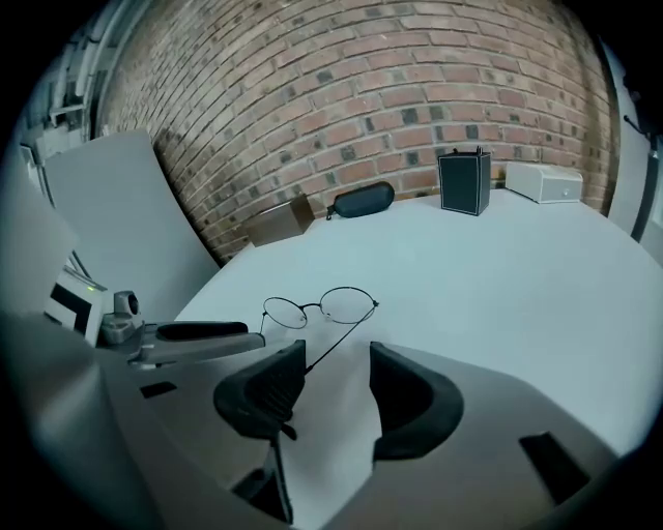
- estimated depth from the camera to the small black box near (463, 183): 230 mm
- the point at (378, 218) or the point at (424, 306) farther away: the point at (378, 218)
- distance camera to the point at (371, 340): 145 mm
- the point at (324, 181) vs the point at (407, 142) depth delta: 113 mm
